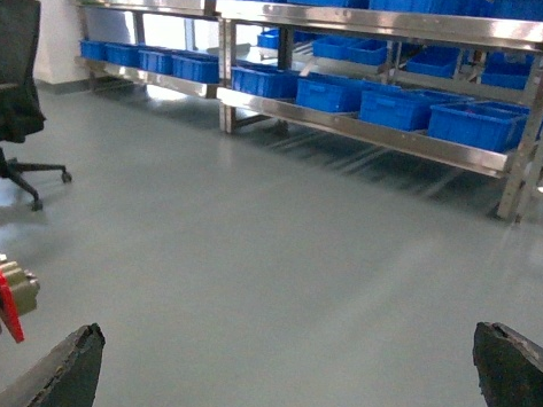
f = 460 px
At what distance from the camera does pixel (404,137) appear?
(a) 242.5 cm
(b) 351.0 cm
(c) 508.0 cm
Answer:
(a)
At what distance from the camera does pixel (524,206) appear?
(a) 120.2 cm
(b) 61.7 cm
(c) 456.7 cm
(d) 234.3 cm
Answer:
(d)
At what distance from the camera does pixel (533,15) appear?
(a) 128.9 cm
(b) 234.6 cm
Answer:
(b)
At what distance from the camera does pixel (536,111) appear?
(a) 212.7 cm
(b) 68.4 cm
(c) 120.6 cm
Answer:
(a)
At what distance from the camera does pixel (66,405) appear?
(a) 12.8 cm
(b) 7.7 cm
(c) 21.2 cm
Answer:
(b)
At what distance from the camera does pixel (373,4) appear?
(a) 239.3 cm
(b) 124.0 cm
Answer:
(a)
